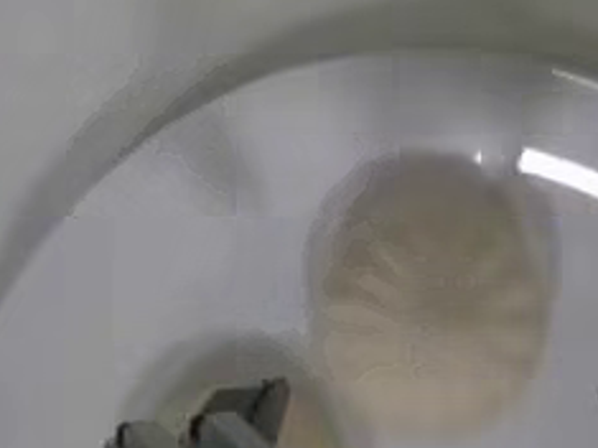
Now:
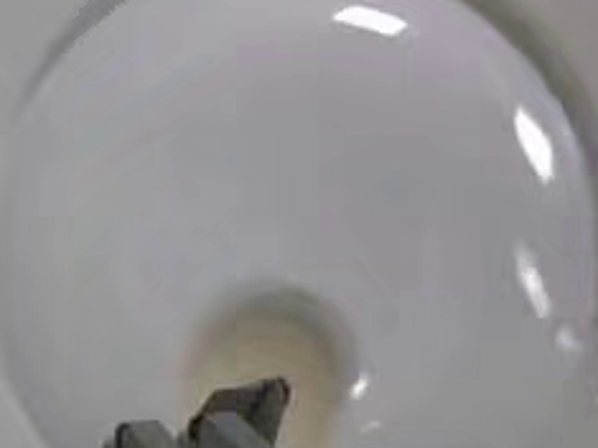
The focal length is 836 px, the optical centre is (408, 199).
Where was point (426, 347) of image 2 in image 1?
out of view
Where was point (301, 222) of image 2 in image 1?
[415, 445]
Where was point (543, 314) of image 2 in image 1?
out of view
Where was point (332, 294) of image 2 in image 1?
out of view
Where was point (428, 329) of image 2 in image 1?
out of view
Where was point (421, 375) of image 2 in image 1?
out of view
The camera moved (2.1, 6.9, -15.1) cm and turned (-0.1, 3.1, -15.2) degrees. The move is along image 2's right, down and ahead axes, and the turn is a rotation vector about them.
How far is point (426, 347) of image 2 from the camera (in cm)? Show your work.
Same point in image 1: out of view, so can't triangulate
Estimated depth ≈ 46.0 cm
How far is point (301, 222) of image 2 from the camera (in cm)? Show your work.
Same point in image 1: (415, 445)
Lens distortion: small
Corrected for the turn = (415, 445) rotated by (0.1, -3.1, 15.2) degrees = (306, 431)
Parallax in y = 431 - 222 = 209 px
Pixels from centre = 431 - 199 = 232 px
Depth = (focal length × move down - pixels from centre × move ahead) / parallax = (836 × 6.9 - 232 × (-15.1)) / 209 = (5768.4 - (-3503.2)) / 209 = 9271.6 / 209 = 44.4 cm
